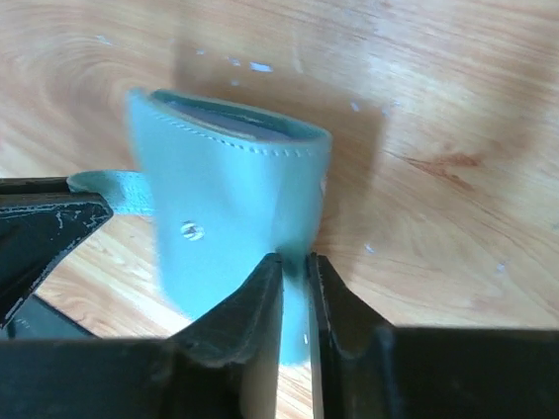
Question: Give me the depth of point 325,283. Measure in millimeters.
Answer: 110mm

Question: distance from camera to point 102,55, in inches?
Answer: 7.5in

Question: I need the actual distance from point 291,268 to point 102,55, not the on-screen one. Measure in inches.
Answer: 5.1in

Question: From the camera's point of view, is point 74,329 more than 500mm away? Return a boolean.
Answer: false

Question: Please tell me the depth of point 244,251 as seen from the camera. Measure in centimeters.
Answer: 15.1cm

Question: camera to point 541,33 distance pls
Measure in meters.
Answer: 0.110m

